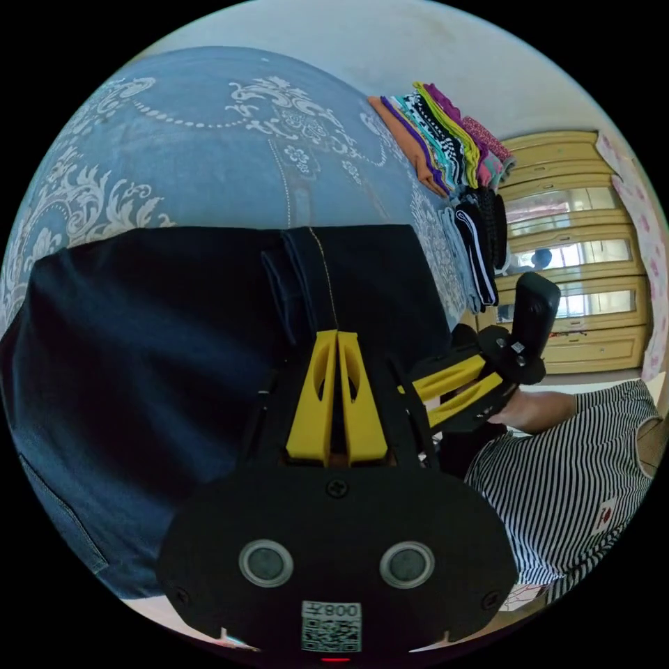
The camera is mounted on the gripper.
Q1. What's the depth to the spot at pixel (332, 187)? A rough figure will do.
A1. It's about 35 cm away.

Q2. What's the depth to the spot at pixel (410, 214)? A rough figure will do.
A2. It's about 58 cm away.

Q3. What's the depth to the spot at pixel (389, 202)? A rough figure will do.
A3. It's about 49 cm away.

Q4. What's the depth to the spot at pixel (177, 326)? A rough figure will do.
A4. It's about 16 cm away.

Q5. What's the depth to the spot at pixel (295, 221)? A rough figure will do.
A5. It's about 29 cm away.

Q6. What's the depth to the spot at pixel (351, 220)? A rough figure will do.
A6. It's about 38 cm away.

